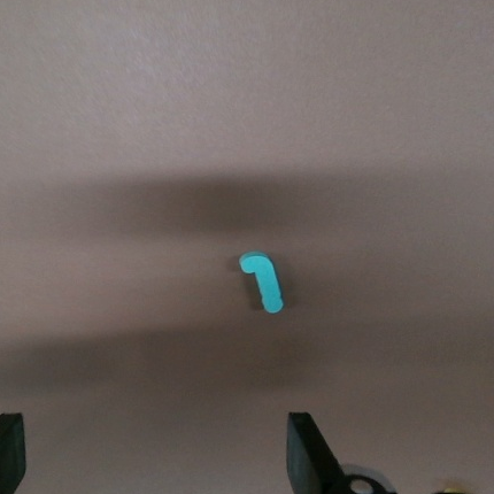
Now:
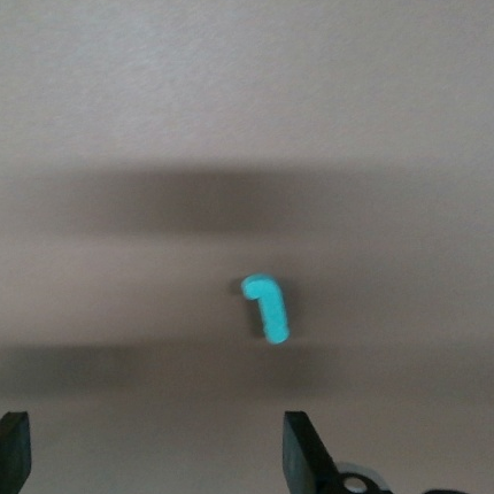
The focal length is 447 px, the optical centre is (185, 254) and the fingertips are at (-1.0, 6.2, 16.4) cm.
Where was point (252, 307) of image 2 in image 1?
[249, 280]
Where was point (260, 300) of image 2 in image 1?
[256, 274]
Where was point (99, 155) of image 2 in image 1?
[106, 153]
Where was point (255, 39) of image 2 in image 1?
[237, 42]
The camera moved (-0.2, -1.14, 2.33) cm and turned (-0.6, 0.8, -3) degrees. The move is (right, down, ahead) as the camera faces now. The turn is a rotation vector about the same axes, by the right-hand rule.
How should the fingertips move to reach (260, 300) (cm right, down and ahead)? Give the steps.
In image 1: (256, 274)
Lens distortion: small
Without the rotation = (256, 274) rotated by (0.6, -0.8, 3) degrees = (249, 273)
Parallax in y = 273 - 300 = -27 px
Pixels from centre = 273 - 254 = 19 px
Depth = (focal length * move down - pixels from centre * move ahead) / parallax = (447 * (-1.14) - 19 * 2.33) / (-27) = (-509.58 - 44.27) / (-27) = -553.85 / (-27) = 20.5 cm
Right of the camera = (x - centre x) * depth / focal length = (260 - 185) * 20.5 / 447 = 3.4 cm
Down from the camera = (y - centre y) * depth / focal length = (300 - 254) * 20.5 / 447 = 2.1 cm
From the fingertips = (right, down, depth) - fingertips = (3.4, 2.1, 20.5) - (-1.0, 6.2, 16.4) = (4.4, -4.1, 4.1) cm
Would the fingertips close on that exact spot? no
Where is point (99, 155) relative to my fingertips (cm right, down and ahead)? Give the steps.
In image 1: (106, 153)
Lens distortion: small, but the parallax is too slight for a reliable depth
Estimated depth ~ 19.1 cm
Right of the camera = (x - centre x) * depth / focal length = (99 - 185) * 19.1 / 447 = -3.7 cm
Down from the camera = (y - centre y) * depth / focal length = (155 - 254) * 19.1 / 447 = -4.2 cm
From the fingertips = (right, down, depth) - fingertips = (-3.7, -4.2, 19.1) - (-1.0, 6.2, 16.4) = (-2.7, -10.4, 2.7) cm
Would the fingertips close on that exact spot? no
